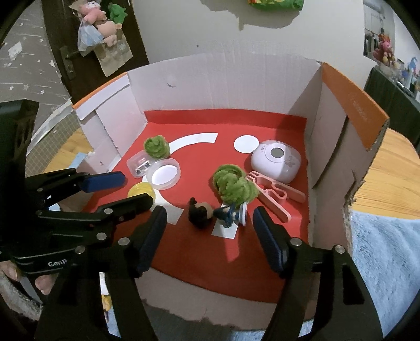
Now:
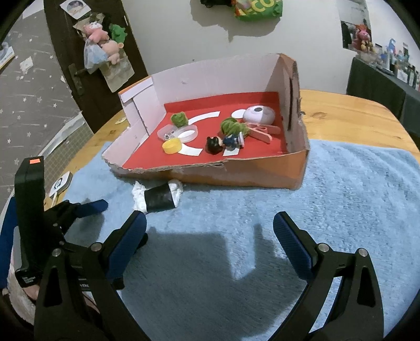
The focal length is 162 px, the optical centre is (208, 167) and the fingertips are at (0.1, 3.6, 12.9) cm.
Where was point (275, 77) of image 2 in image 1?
[308, 95]
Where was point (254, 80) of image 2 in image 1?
[275, 96]
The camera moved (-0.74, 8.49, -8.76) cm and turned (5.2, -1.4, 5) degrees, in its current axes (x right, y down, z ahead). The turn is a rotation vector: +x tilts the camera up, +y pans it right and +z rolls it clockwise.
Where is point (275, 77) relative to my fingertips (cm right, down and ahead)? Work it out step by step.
Same point in image 1: (308, 95)
Lens distortion: large, but it has little effect on this depth
Without the rotation = (308, 95) rotated by (-5.2, 1.4, -5) degrees = (304, 103)
Disparity in x = 304 - 275 = 29 px
Pixels from centre = 304 - 208 = 96 px
Depth = (focal length * move right - pixels from centre * move ahead) / disparity = (162 * (-0.74) - 96 * (-8.76)) / 29 = (-119.88 - (-840.96)) / 29 = 721.08 / 29 = 24.9 cm
Right of the camera: about 12.5 cm
Down from the camera: about -16.8 cm
Offset = (right, down, depth) - fingertips = (12.5, -16.8, 24.9) - (0.1, 3.6, 12.9) = (12.4, -20.4, 12.0) cm
If I closed now, would that point be between the fingertips? no
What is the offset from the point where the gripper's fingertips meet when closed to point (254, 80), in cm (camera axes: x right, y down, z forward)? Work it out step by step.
Same point in image 1: (275, 96)
Lens distortion: too large to triangulate
Depth: about 26.6 cm
Right of the camera: about 8.7 cm
Down from the camera: about -16.3 cm
Offset = (right, down, depth) - fingertips = (8.7, -16.3, 26.6) - (0.1, 3.6, 12.9) = (8.6, -19.9, 13.7) cm
If I closed now, would that point be between the fingertips? no
